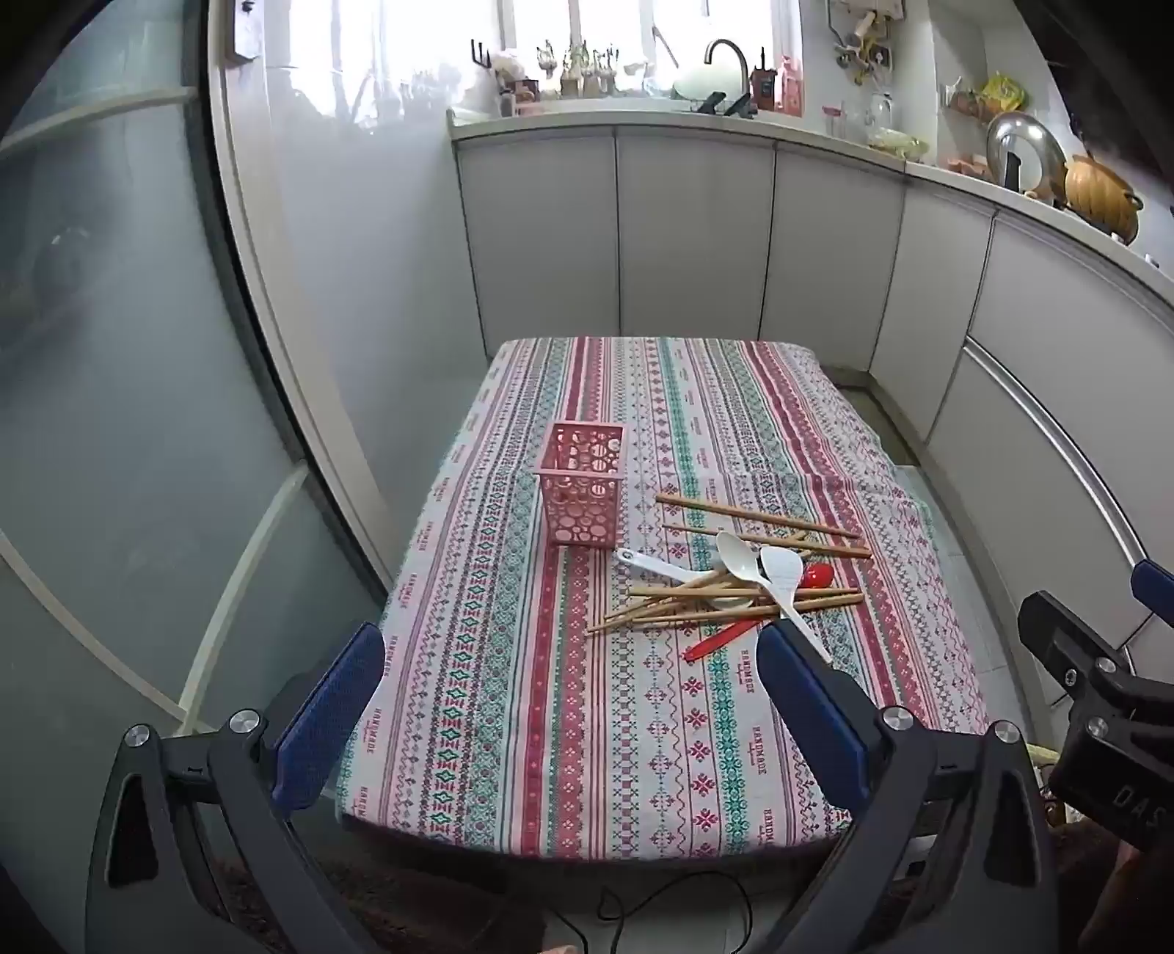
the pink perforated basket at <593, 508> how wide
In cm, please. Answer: I'd put it at 7.0 cm.
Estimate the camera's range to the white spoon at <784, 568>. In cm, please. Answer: The depth is 39.8 cm.
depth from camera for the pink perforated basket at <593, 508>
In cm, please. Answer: I'd say 41.4 cm.
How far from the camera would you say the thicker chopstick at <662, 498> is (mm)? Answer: Its depth is about 492 mm.
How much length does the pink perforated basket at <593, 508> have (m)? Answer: Best guess, 0.121 m.
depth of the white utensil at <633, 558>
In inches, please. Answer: It's roughly 16.7 in from the lens.
